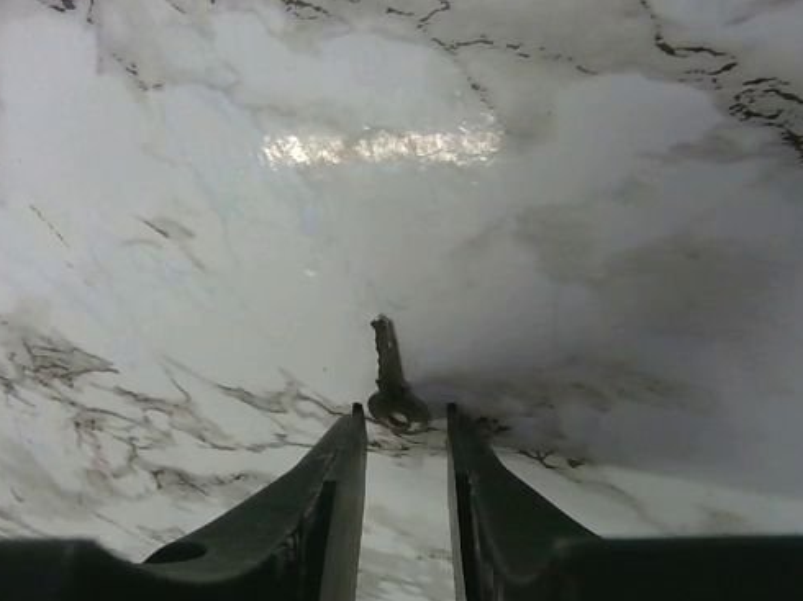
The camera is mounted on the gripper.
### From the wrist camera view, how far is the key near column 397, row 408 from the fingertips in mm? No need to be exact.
7 mm.

